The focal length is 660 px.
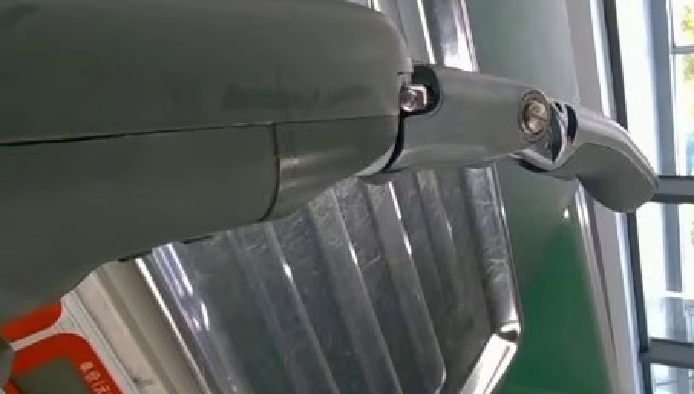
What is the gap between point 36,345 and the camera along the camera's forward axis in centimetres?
19.4

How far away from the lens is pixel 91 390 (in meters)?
0.205

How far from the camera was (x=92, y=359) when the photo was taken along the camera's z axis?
0.201 meters

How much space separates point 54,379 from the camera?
19.9cm

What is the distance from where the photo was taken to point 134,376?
0.208 m
